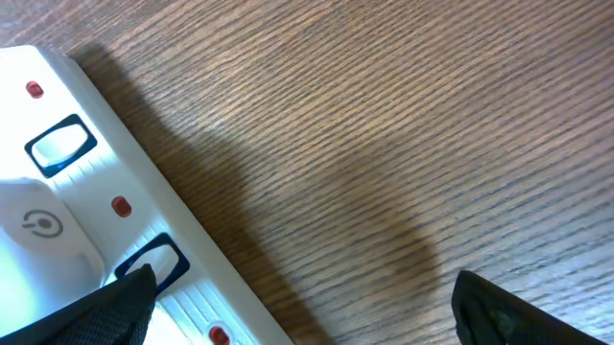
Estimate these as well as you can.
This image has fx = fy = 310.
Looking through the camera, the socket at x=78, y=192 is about 0.108 m away.
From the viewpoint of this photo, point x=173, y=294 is 0.103 m away.
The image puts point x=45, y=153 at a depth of 0.109 m.
